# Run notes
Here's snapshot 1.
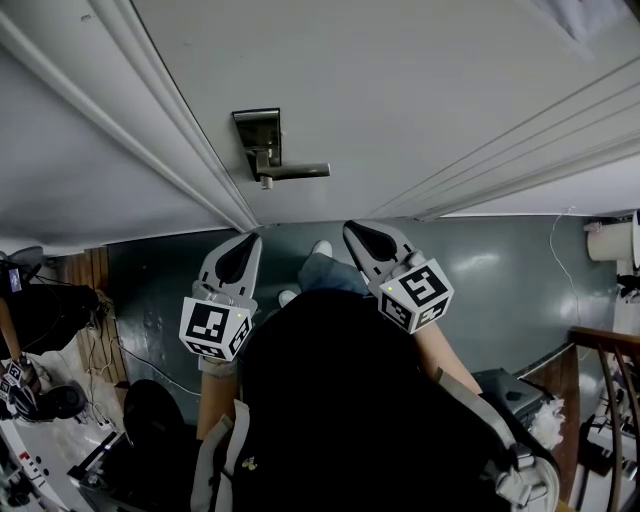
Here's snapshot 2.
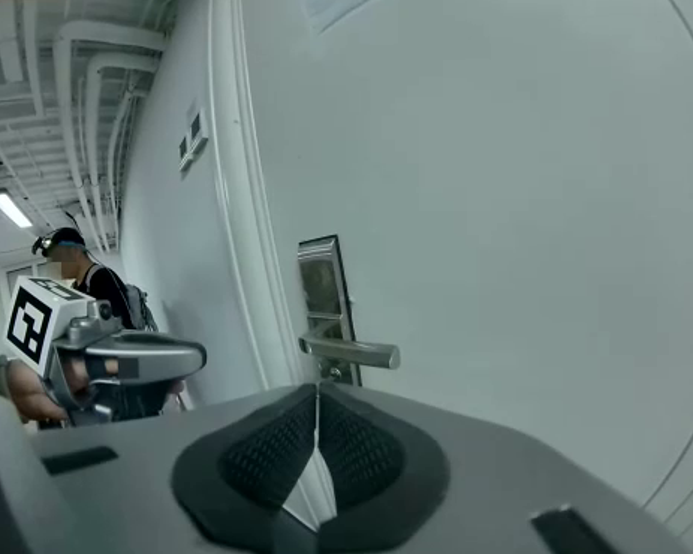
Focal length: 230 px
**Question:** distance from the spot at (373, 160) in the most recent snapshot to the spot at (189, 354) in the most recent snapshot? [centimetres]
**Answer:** 27.2 centimeters

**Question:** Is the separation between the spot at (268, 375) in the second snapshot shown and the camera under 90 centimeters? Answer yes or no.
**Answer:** yes

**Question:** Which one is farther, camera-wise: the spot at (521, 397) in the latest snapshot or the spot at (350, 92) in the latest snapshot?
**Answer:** the spot at (350, 92) in the latest snapshot

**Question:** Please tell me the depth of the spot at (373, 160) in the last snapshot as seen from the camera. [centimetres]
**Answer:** 23.5 centimeters

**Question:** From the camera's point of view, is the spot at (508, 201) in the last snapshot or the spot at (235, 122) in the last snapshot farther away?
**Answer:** the spot at (235, 122) in the last snapshot

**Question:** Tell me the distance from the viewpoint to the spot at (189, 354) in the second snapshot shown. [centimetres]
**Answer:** 17.3 centimeters

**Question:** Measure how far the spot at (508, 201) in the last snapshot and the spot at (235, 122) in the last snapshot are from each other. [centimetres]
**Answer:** 44.0 centimeters

